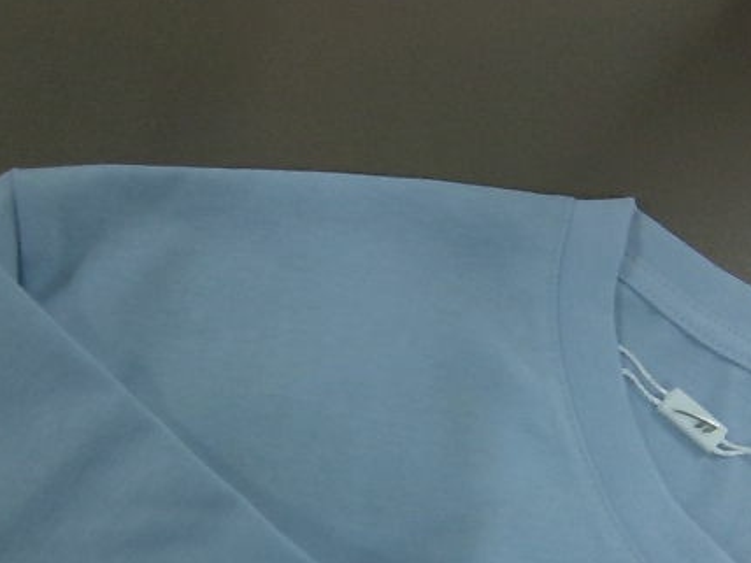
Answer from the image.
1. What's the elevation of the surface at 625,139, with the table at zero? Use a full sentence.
The surface at 625,139 is 0.0 centimetres above the table.
